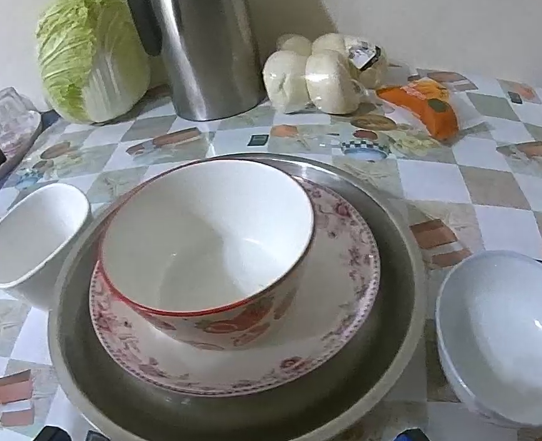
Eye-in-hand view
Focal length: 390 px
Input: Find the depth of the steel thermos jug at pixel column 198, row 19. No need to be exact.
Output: 399 millimeters
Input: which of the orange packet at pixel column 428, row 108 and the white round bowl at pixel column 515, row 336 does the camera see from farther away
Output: The orange packet
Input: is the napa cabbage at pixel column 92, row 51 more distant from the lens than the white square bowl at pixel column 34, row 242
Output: Yes
